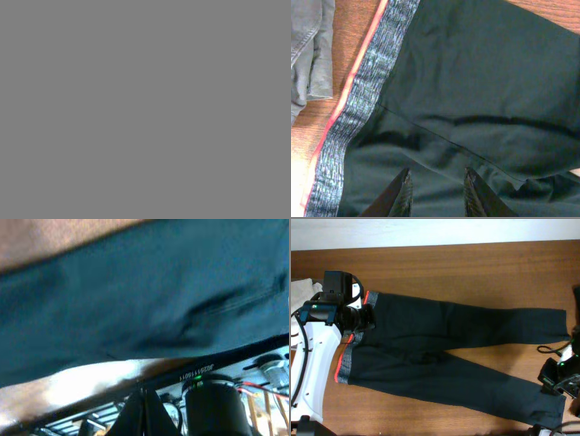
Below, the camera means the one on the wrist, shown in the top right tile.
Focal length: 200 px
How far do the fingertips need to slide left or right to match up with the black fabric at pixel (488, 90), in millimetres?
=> right: 69 millimetres
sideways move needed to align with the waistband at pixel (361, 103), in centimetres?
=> left: 10.0 centimetres
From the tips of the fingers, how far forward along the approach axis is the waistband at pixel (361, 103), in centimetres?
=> around 15.7 centimetres
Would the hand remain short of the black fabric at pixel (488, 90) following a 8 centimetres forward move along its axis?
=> yes
